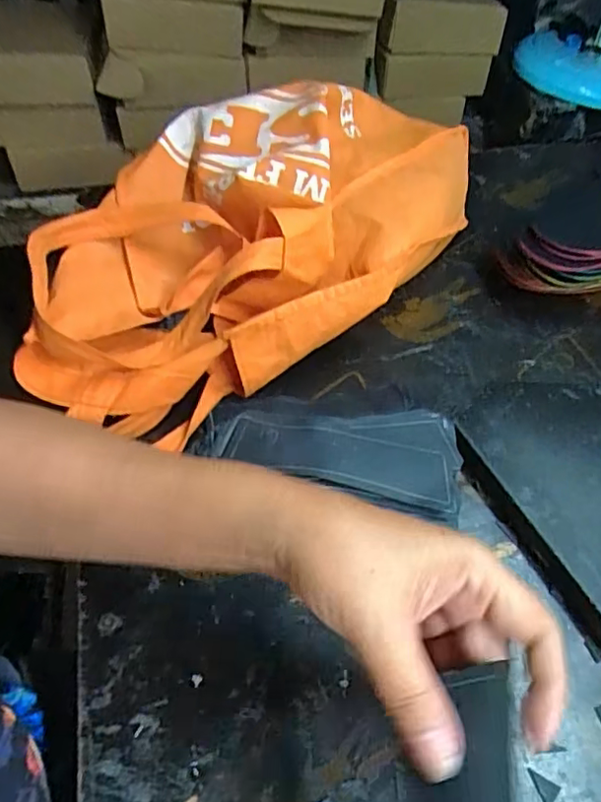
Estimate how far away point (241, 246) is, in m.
0.429
